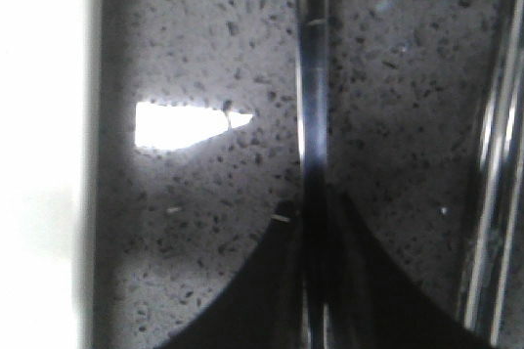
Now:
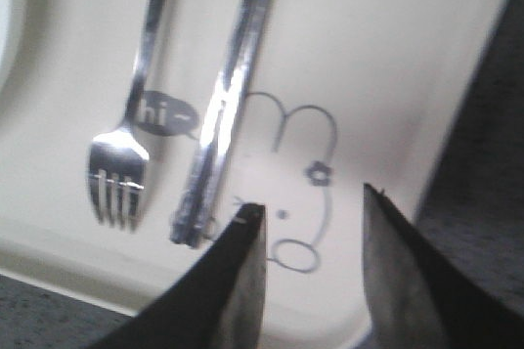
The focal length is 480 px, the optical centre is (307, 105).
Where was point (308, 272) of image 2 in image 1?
out of view
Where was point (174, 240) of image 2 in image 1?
out of view
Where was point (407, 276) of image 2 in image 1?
on the gripper
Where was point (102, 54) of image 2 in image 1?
out of view
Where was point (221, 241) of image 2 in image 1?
on the gripper
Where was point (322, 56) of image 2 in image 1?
out of view
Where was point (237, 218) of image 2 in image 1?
on the gripper
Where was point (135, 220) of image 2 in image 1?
out of view
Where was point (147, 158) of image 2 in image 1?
out of view
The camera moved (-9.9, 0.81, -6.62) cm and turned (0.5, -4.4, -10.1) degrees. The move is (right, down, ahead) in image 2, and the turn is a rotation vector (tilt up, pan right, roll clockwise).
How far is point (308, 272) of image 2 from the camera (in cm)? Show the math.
In image 1: out of view, so can't triangulate
Depth ≈ 20.9 cm
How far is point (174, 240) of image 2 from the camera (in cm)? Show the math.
In image 1: out of view, so can't triangulate
Depth ≈ 21.3 cm
